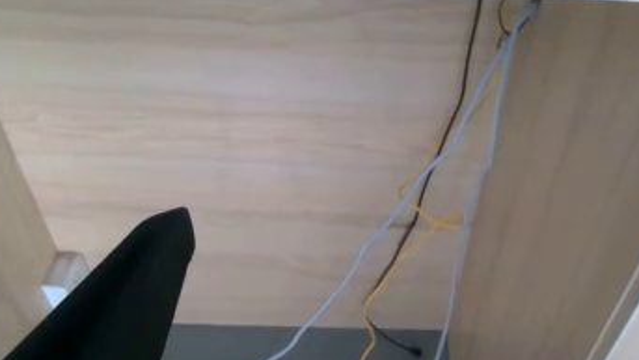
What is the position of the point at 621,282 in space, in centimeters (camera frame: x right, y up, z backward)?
(24.0, -8.1, -47.3)

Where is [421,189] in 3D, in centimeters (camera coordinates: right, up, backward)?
(17.7, -1.8, -106.5)

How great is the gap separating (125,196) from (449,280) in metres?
0.617

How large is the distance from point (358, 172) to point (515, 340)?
40.5 centimetres

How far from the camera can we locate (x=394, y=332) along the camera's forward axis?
1310mm

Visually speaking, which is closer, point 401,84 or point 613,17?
point 613,17

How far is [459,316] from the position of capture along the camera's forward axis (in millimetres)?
1186

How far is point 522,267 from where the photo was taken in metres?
0.763

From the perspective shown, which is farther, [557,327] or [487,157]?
[487,157]

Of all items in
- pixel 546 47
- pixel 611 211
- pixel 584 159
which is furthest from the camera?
pixel 546 47

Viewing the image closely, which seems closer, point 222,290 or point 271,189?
point 271,189

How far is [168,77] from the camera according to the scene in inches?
38.90

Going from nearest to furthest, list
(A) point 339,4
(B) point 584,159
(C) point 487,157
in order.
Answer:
(B) point 584,159
(A) point 339,4
(C) point 487,157

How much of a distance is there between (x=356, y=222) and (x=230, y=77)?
34.3 cm

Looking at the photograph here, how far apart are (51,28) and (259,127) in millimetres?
314

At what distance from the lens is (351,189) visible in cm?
109.2

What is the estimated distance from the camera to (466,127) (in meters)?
0.971

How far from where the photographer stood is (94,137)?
1.072 meters

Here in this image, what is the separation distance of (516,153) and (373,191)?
31.6 centimetres

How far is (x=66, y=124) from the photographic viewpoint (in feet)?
3.478

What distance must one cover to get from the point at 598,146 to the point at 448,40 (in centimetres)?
39.6

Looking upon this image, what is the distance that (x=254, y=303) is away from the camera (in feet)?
4.312

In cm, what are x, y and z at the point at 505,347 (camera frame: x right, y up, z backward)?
(25.6, -22.9, -82.4)
